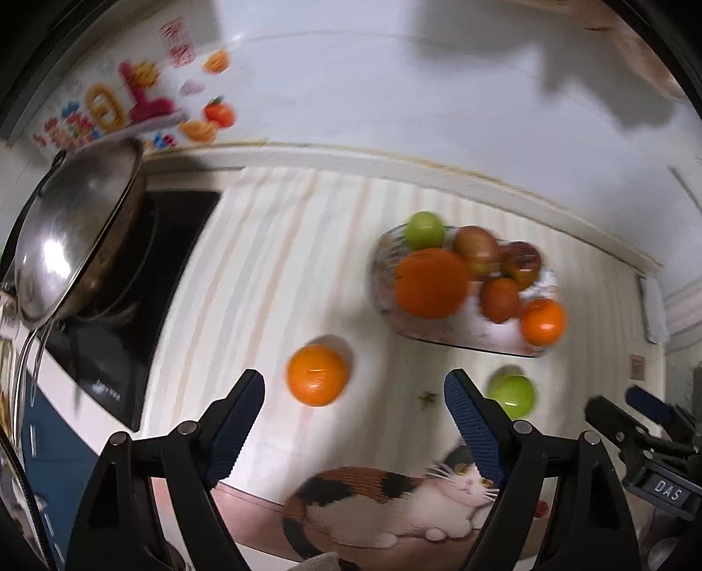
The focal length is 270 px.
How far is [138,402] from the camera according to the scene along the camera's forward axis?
0.27m

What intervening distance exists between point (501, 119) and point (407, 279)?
0.819ft

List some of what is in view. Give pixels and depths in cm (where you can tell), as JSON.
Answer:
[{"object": "loose orange", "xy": [317, 374], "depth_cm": 25.2}, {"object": "steel wok", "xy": [75, 229]}, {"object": "black stove", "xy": [132, 281], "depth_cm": 27.6}]

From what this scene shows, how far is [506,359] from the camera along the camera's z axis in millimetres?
299

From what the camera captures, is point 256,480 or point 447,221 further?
point 447,221

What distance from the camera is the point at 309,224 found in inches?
14.41

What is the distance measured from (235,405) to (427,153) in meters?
0.39

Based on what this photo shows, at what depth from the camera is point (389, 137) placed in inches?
12.98

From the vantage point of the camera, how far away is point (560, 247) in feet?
1.19

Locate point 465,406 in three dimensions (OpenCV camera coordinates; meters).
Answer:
(0.043, 0.041, 0.091)

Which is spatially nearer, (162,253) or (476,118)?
(476,118)

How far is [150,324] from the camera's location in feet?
1.01

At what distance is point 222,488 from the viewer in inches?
9.52

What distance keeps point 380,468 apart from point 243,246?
33.7cm

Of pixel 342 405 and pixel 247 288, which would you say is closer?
pixel 342 405

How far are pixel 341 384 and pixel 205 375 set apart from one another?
175 millimetres

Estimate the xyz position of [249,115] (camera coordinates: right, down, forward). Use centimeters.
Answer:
(-15.7, -28.2, 31.9)

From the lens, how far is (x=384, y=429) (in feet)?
0.90
